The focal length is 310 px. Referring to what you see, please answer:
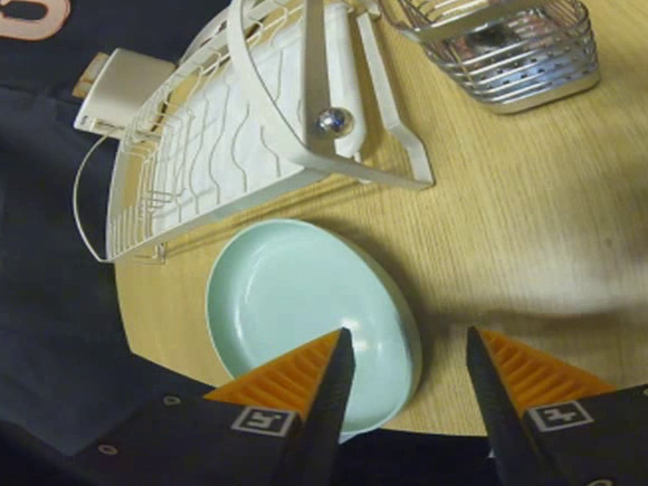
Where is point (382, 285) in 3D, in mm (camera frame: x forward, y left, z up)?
(185, -35, -26)

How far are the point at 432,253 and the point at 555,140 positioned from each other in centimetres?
10.7

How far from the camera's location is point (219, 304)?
0.954 feet

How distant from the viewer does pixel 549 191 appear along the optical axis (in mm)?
143

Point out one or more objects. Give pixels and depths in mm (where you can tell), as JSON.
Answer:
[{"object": "wire basket", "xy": [518, 36]}, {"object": "cream dish rack", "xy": [228, 118], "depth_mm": 376}, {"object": "pale green plate", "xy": [295, 303], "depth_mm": 254}]

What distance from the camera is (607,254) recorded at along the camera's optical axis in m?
0.119

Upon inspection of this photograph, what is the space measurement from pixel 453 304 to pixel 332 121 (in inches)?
5.18

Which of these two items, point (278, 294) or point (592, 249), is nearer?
point (592, 249)

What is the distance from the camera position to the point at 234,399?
0.313ft

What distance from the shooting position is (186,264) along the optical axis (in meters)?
0.410

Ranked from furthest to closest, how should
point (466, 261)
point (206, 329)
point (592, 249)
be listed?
point (206, 329) > point (466, 261) > point (592, 249)

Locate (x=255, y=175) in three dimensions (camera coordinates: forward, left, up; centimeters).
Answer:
(33.0, 7.6, 7.1)

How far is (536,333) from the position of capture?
146mm

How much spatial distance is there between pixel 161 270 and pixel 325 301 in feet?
1.189

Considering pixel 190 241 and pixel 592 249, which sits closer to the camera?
pixel 592 249

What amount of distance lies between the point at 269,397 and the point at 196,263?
1.086ft

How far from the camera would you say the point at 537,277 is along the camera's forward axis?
14.8 cm

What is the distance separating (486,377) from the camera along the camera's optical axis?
0.338ft
